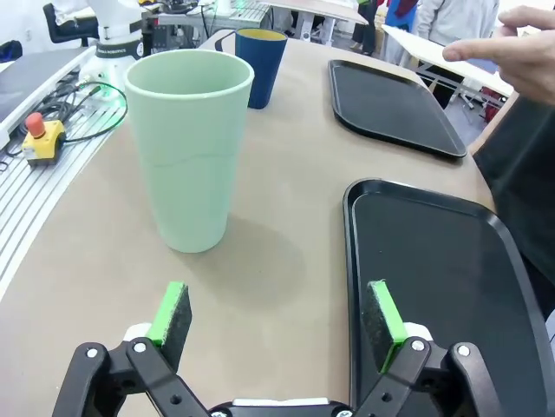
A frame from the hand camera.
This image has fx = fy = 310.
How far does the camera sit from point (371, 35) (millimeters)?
3682 mm
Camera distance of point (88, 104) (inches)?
26.1 in
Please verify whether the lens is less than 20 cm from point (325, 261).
no
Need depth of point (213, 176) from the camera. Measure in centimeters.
21.9 cm
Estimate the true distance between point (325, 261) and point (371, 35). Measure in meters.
4.387 m
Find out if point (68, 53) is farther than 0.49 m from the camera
yes
